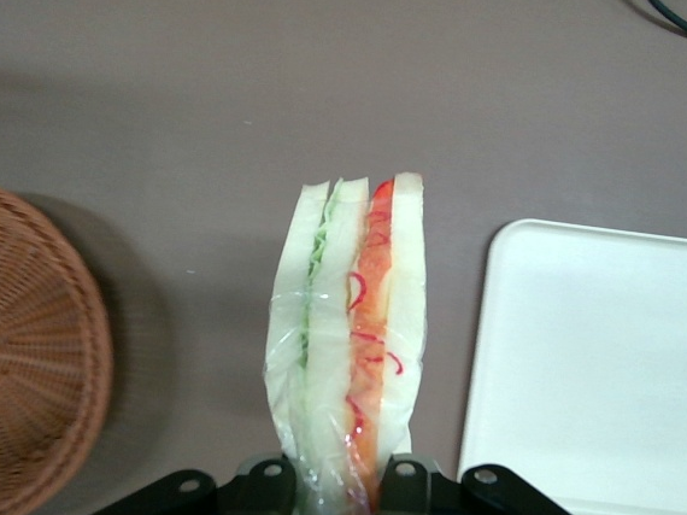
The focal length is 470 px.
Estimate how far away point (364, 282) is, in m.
0.151
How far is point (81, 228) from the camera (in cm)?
41.5
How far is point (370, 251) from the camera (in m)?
0.159
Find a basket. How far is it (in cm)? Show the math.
Location: (50, 332)
Edges: (50, 223), (50, 497)
Size in the image = 497 - 223 = 274 px
True size ≈ 21.6 cm
Depth = focal length × true size / size in the image = 470 × 21.6 / 274 = 37.1 cm
